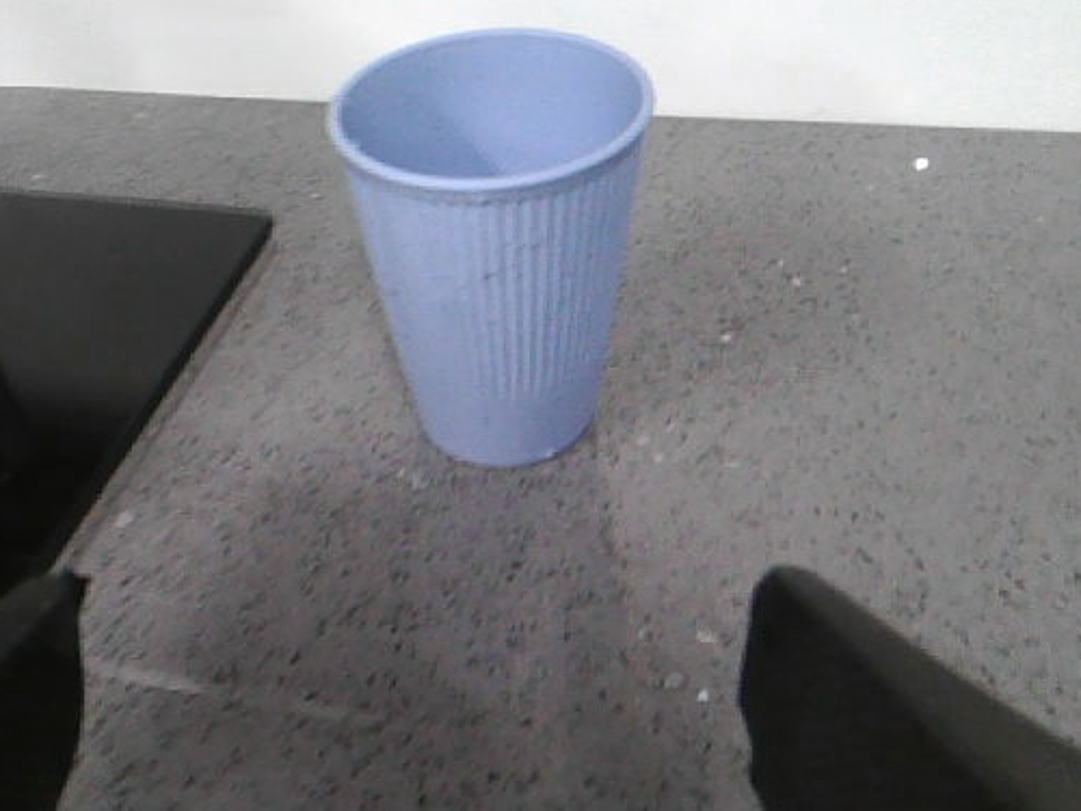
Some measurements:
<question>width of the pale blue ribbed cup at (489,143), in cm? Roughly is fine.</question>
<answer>7 cm</answer>
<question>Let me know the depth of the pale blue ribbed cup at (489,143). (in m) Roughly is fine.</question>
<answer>0.31 m</answer>
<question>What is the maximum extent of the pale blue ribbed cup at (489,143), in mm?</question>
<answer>120 mm</answer>
